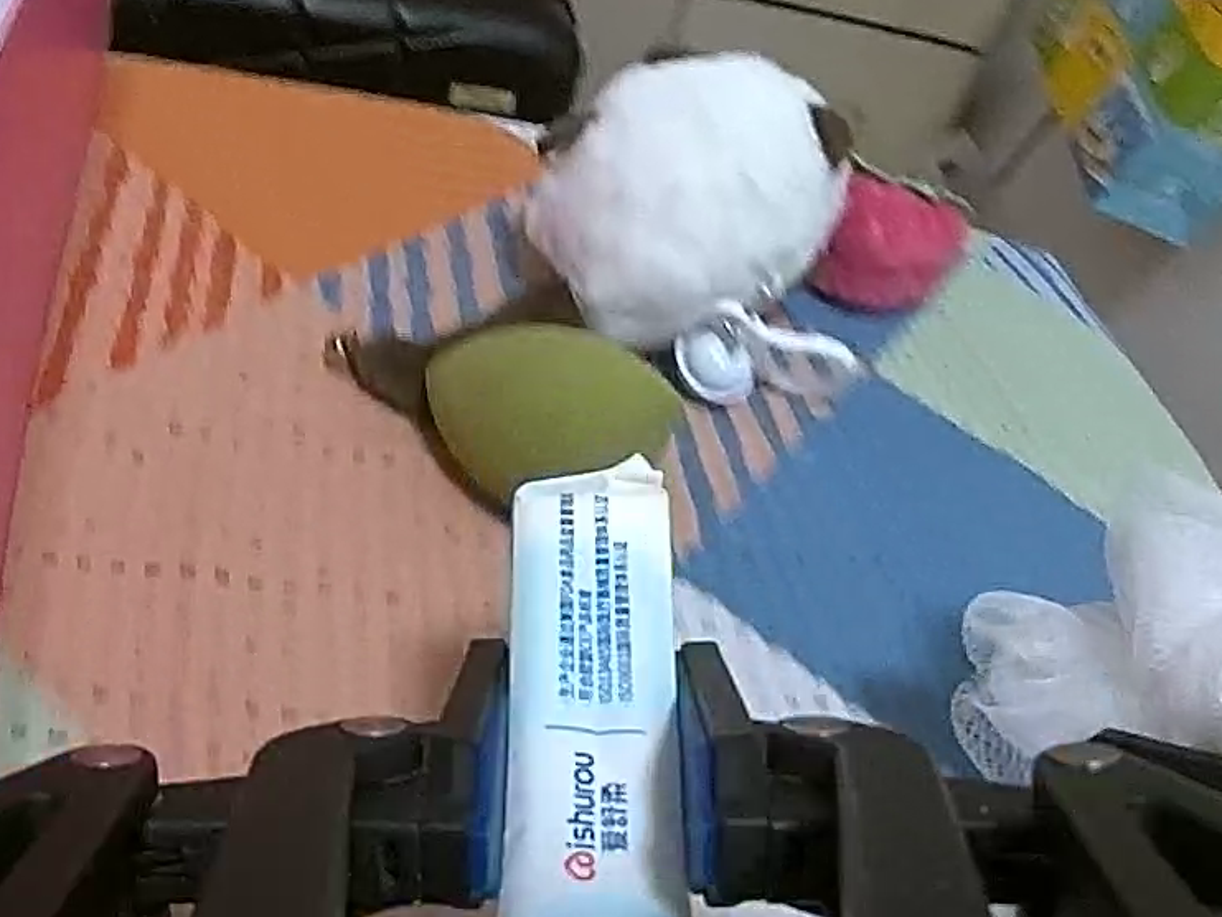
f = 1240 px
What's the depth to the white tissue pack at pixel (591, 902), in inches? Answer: 4.6 in
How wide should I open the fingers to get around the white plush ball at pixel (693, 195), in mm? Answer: 77 mm
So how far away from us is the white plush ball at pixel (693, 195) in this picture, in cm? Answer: 29.6 cm
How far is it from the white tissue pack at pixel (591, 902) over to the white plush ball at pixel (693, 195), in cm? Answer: 20.7 cm
